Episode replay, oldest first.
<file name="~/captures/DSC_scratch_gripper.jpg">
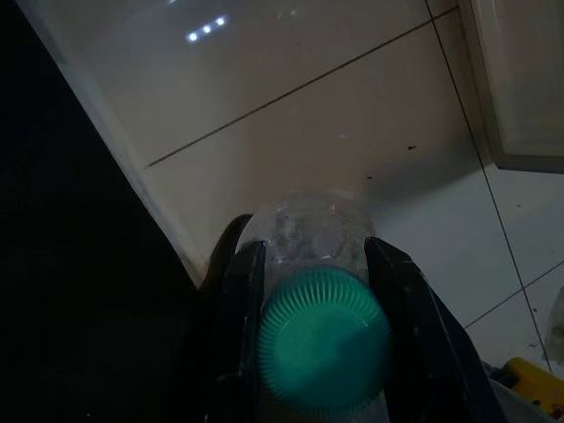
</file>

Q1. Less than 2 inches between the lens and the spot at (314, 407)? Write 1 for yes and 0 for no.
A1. 0

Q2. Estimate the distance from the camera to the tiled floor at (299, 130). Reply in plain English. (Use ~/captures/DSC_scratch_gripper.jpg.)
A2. Along the camera's viewing axis, the tiled floor at (299, 130) is 26.9 inches out.

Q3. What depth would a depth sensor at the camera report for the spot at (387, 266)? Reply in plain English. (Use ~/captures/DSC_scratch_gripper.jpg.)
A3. Looking through the camera, the spot at (387, 266) is about 3.5 inches away.

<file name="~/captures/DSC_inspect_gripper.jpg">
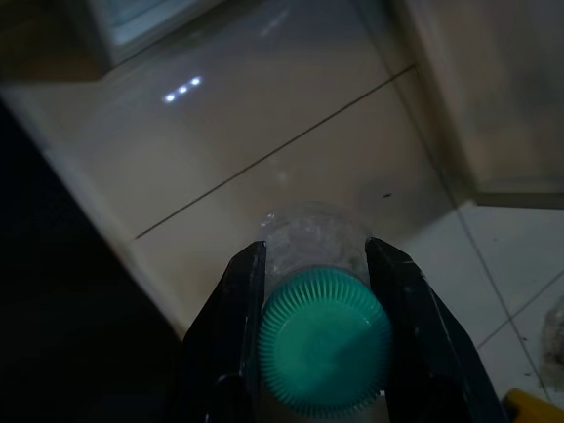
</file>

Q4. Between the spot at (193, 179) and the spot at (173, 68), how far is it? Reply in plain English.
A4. As the crow flies, the spot at (173, 68) to the spot at (193, 179) is 7.3 inches.

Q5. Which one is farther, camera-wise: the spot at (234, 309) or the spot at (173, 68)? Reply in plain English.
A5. From the camera's viewpoint, the farther of the spot at (234, 309) and the spot at (173, 68) is the spot at (173, 68).

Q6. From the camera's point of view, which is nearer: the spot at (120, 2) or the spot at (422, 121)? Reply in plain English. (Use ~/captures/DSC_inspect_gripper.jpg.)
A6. Between the spot at (120, 2) and the spot at (422, 121), the one more in the foreground is the spot at (120, 2).

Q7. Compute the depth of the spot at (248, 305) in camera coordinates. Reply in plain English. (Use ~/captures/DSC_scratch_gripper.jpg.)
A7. The range from the camera to the spot at (248, 305) is 3.1 inches.

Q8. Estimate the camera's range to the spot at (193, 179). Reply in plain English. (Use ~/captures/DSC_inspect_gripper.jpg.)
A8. The camera's distance to the spot at (193, 179) comes out to 27.0 inches.

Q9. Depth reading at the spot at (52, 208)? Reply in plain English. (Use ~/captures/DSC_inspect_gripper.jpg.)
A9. The spot at (52, 208) is at a depth of 25.6 inches.

